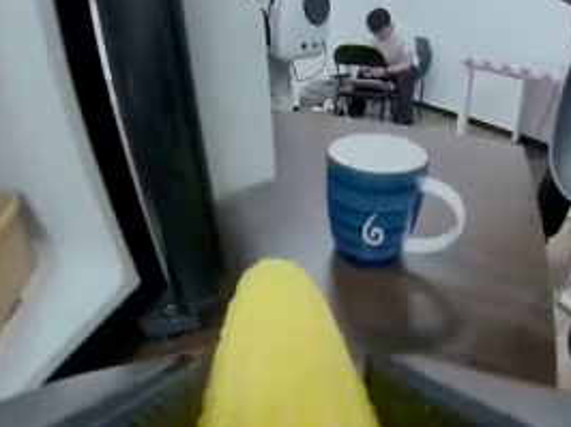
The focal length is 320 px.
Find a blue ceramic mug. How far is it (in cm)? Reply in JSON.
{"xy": [383, 202], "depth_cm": 21.6}
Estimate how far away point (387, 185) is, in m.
0.21
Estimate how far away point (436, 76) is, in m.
3.24
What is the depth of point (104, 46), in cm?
12.0
